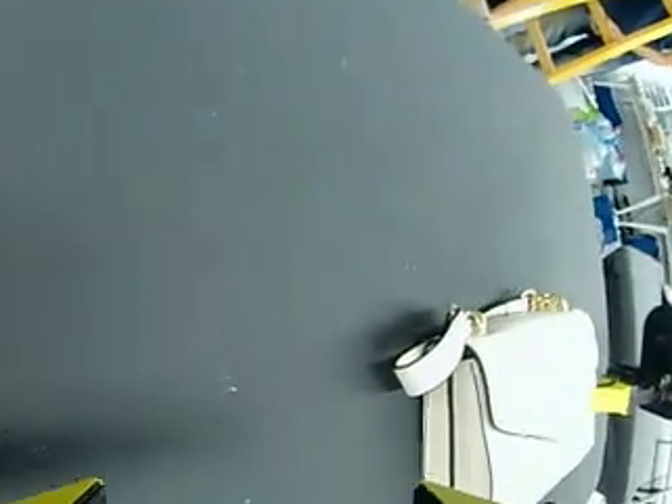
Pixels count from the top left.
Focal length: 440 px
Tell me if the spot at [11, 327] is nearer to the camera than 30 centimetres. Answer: Yes
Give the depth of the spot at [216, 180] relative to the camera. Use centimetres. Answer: Around 20.6 centimetres.
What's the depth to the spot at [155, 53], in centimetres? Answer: That's 19.7 centimetres.
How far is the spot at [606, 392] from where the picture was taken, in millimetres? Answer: It's roughly 344 millimetres from the lens.
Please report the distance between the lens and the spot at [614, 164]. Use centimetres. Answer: The spot at [614, 164] sits about 362.4 centimetres away.
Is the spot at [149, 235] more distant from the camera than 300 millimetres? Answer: No
